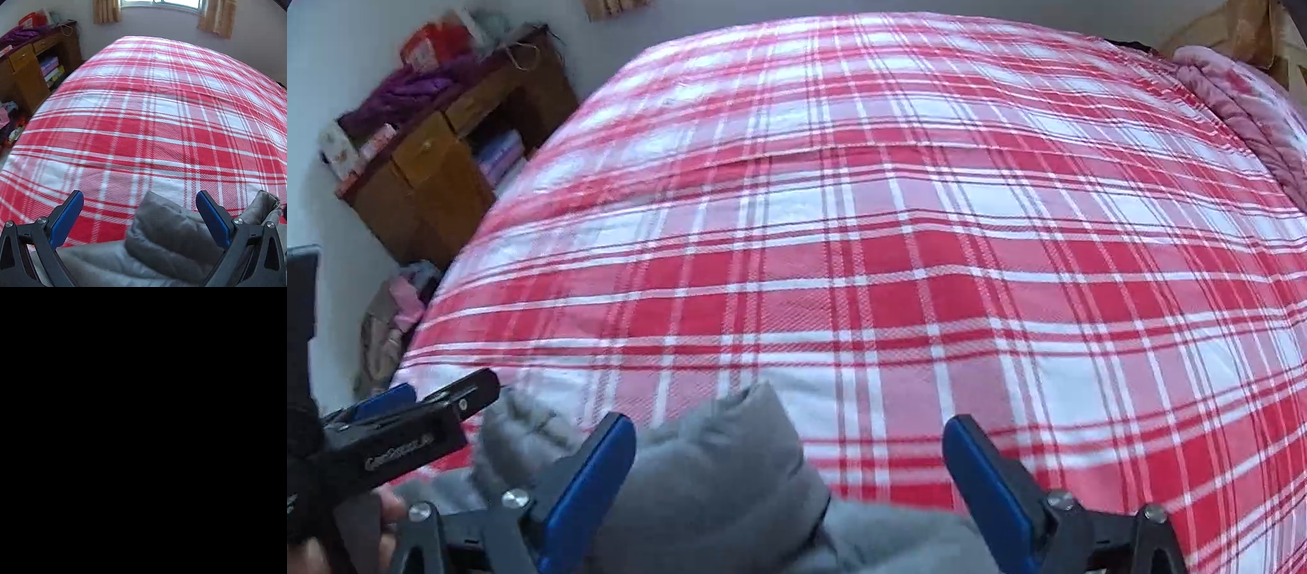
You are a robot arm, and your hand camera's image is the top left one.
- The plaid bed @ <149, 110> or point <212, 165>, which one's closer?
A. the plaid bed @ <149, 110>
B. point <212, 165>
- B
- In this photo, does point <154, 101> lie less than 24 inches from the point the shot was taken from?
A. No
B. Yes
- B
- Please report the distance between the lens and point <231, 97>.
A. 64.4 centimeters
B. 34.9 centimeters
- B
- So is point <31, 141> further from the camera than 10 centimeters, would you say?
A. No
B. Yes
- B
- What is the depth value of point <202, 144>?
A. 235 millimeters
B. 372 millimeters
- A
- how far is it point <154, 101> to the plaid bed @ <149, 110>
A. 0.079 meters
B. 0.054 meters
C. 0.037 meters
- C
